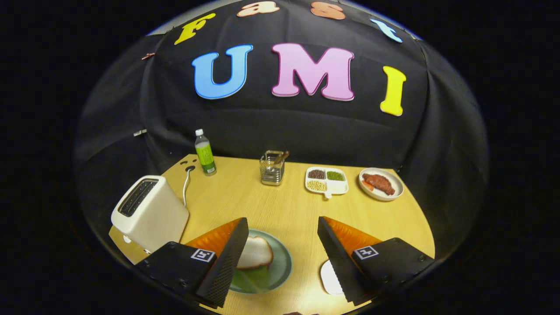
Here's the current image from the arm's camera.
Would the green-labelled bottle at (204,153) be farther from the viewpoint than the grey-green plate at (280,262)? Yes
So how far away from us is the white divided dish at (327,180) in this picture? Roughly 49.9 cm
From the round white plate at (380,183), how far is point (345,64)? Roughly 57.8 cm
Find out if the round white plate at (380,183) is farther than 80 cm from the camera No
Who's farther from the camera here, the pale wooden table at (284,205) or point (302,137)? Point (302,137)
Point (330,147) vs point (303,78), which is nearer the lens? Point (303,78)
